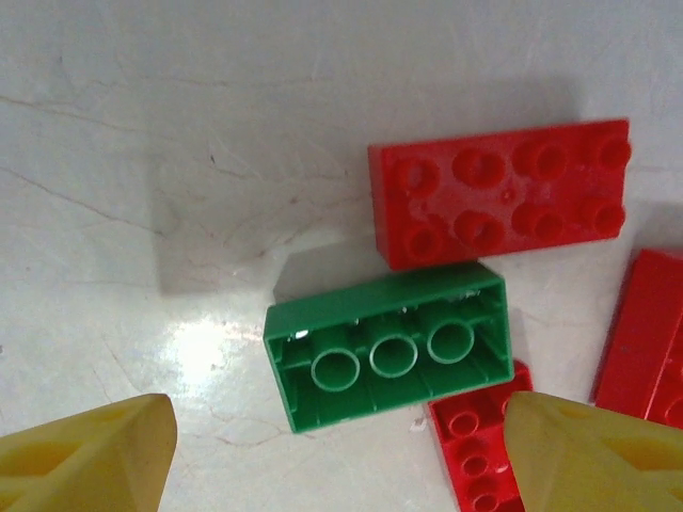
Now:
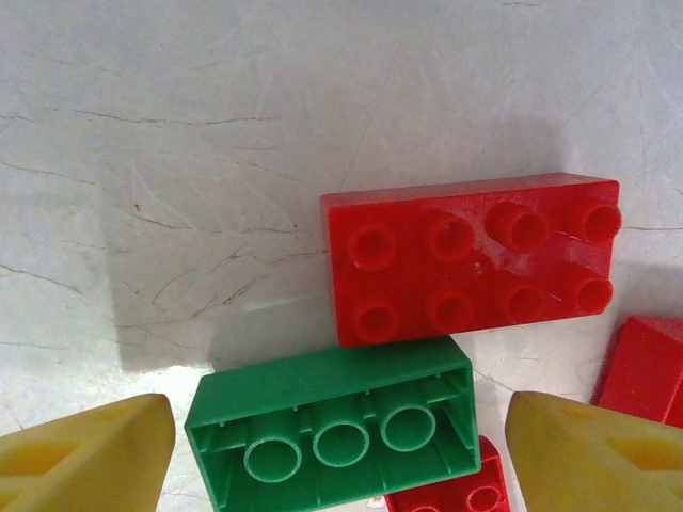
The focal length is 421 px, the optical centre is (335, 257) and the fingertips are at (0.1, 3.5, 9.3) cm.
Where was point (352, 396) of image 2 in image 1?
[402, 313]
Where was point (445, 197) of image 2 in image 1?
[479, 138]
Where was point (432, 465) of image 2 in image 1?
[471, 376]
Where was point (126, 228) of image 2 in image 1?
[203, 178]
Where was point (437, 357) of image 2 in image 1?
[475, 276]
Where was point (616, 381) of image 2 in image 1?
[630, 312]
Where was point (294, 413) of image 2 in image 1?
[353, 329]
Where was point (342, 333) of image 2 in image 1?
[393, 257]
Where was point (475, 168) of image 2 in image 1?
[501, 118]
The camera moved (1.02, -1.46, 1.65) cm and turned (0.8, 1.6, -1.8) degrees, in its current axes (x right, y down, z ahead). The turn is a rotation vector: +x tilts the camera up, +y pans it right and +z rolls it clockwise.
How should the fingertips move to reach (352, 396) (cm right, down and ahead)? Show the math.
Same point in image 1: (402, 313)
Lens distortion: small
Without the rotation = (402, 313) rotated by (-0.8, -1.6, 1.8) degrees = (388, 321)
Shift in y = 321 - 396 = -75 px
Pixels from centre = 321 - 257 = 64 px
Depth = (focal length * move down - pixels from centre * move ahead) / shift = (421 * (-1.46) - 64 * 1.65) / (-75) = (-614.66 - 105.6) / (-75) = -720.26 / (-75) = 9.6 cm
Right of the camera = (x - centre x) * depth / focal length = (352 - 335) * 9.6 / 421 = 0.4 cm
Down from the camera = (y - centre y) * depth / focal length = (396 - 257) * 9.6 / 421 = 3.2 cm
From the fingertips = (right, down, depth) - fingertips = (0.4, 3.2, 9.6) - (0.1, 3.5, 9.3) = (0.3, -0.3, 0.3) cm
Between the fingers? yes
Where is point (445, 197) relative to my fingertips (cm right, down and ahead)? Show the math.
Same point in image 1: (479, 138)
Lens distortion: small
Without the rotation = (479, 138) rotated by (-0.8, -1.6, 1.8) degrees = (469, 150)
Shift in y = 150 - 197 = -47 px
Pixels from centre = 150 - 257 = -107 px
Depth = (focal length * move down - pixels from centre * move ahead) / shift = (421 * (-1.46) - (-107) * 1.65) / (-47) = (-614.66 - (-176.55)) / (-47) = -438.11 / (-47) = 9.3 cm
Right of the camera = (x - centre x) * depth / focal length = (445 - 335) * 9.3 / 421 = 2.4 cm
Down from the camera = (y - centre y) * depth / focal length = (197 - 257) * 9.3 / 421 = -1.3 cm
From the fingertips = (right, down, depth) - fingertips = (2.4, -1.3, 9.3) - (0.1, 3.5, 9.3) = (2.3, -4.8, 0.0) cm
Between the fingers? no
